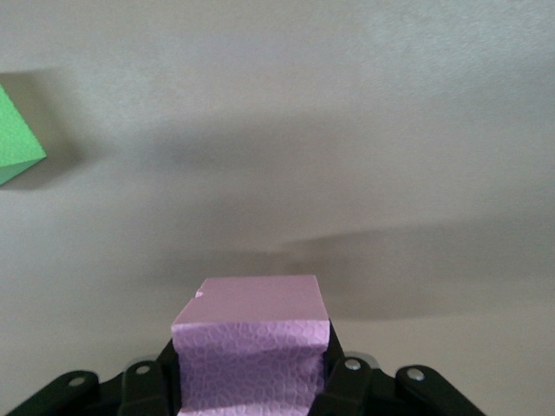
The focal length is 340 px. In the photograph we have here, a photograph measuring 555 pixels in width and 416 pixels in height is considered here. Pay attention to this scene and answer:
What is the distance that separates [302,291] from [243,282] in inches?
1.31

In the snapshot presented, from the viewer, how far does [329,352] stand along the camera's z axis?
124 mm

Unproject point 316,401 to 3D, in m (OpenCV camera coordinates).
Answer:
(0.010, 0.051, 0.089)

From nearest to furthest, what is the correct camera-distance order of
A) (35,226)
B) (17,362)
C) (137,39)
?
(137,39)
(35,226)
(17,362)

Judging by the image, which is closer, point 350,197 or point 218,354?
point 218,354

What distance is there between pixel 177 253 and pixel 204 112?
4.04 inches

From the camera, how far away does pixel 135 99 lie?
0.687 feet

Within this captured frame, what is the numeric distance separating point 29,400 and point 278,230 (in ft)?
0.501

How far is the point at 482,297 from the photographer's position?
0.219 metres

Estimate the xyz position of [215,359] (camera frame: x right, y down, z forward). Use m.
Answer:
(-0.023, 0.053, 0.119)

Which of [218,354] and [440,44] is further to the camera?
[440,44]

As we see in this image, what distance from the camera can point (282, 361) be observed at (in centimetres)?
11.9

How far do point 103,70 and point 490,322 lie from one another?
300 millimetres

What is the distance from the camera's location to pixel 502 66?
0.574 ft

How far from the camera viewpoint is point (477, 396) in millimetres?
244

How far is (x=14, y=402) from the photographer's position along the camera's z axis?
326mm

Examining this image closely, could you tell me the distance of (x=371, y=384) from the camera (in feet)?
0.348

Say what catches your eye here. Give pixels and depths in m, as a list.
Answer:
- pink matte foam cube [251,342]: 0.118 m
